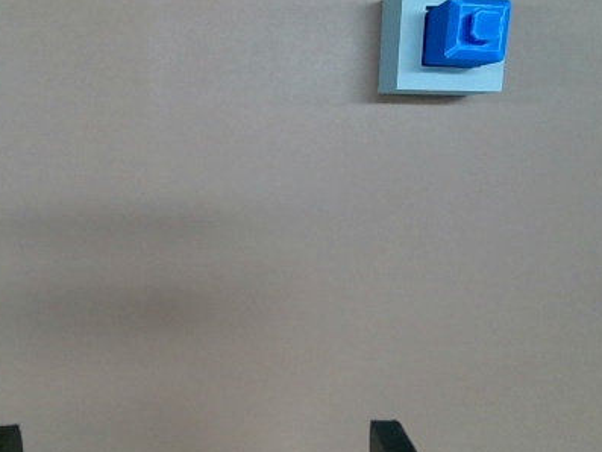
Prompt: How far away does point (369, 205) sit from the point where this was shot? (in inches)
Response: About 24.0 inches

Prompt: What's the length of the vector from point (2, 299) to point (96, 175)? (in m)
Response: About 0.172 metres

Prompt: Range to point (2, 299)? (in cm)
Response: About 59.5 centimetres

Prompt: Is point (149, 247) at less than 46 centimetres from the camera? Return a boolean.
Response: False

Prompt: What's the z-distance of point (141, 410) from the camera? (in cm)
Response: About 62.9 centimetres

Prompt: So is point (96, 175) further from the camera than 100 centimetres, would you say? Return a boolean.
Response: False

